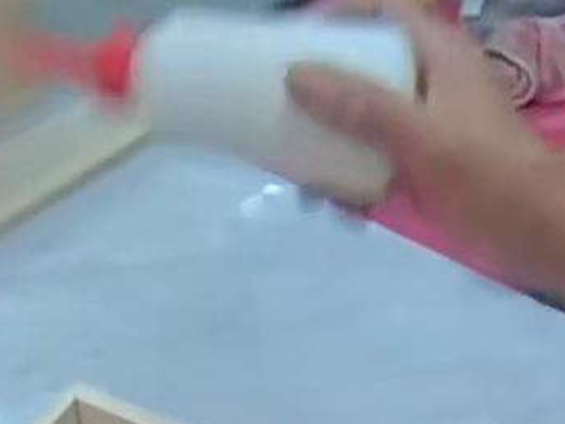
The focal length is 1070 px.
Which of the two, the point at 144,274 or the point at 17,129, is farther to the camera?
the point at 17,129

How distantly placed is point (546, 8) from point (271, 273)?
44.0 cm

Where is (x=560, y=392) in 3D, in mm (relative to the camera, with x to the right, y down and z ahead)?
(138, 90, 522)

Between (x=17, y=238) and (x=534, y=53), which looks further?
(x=534, y=53)

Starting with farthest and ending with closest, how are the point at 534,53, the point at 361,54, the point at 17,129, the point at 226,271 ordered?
the point at 534,53 → the point at 17,129 → the point at 226,271 → the point at 361,54

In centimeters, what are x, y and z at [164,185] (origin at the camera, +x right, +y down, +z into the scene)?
(-6.6, -1.5, 60.6)

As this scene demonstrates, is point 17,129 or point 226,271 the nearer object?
point 226,271

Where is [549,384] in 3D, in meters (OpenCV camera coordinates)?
(0.133, 0.086, 0.524)

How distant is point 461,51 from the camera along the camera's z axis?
408mm

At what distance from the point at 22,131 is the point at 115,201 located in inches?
3.64

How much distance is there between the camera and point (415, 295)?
21.45 inches

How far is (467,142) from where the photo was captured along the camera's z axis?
38.2cm

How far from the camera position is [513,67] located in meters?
0.76

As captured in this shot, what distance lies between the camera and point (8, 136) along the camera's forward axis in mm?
659

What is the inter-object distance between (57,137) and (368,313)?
232 millimetres

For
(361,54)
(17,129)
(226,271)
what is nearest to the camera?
(361,54)

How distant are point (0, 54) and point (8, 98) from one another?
28mm

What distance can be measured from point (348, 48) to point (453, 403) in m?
0.20

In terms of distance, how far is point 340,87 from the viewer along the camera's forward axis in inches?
14.55

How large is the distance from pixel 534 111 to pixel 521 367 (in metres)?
0.28

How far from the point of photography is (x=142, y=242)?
23.51 inches

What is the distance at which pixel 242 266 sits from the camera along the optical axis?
0.59m

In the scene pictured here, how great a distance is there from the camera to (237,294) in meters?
0.58
